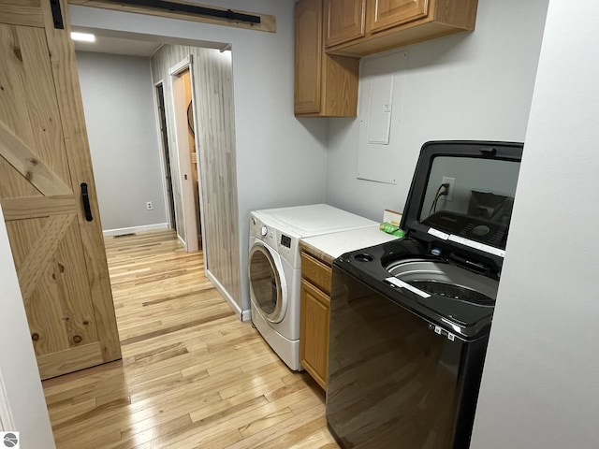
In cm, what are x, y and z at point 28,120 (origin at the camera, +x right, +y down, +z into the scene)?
(-137, -53, 172)

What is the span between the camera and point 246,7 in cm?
216

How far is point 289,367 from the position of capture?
2107 mm

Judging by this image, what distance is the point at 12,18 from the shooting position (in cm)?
161

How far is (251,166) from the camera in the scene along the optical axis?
7.91 feet

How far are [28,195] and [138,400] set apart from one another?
1.26 metres

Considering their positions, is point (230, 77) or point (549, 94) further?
point (230, 77)

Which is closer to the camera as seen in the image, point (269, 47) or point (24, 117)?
point (24, 117)

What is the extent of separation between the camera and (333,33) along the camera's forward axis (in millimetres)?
1958

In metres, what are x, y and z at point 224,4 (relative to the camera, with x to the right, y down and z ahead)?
(-0.46, -1.35, 2.09)

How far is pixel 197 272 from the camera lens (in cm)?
360

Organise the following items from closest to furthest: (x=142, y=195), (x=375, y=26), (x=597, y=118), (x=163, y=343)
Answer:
(x=597, y=118)
(x=375, y=26)
(x=163, y=343)
(x=142, y=195)

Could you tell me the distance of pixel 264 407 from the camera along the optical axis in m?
1.85

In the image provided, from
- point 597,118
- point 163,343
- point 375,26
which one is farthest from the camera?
point 163,343

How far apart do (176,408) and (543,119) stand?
203 cm

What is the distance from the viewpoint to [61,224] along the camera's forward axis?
1900 millimetres

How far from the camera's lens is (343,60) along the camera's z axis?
2.14 metres

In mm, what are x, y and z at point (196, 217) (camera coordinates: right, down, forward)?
(-1264, -86, 4152)

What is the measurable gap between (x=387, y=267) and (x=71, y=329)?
1926 mm

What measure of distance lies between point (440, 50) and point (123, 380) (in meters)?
2.55

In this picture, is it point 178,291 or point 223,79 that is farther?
point 178,291

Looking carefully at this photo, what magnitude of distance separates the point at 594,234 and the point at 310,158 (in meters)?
2.12

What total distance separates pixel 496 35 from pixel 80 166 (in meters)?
2.14
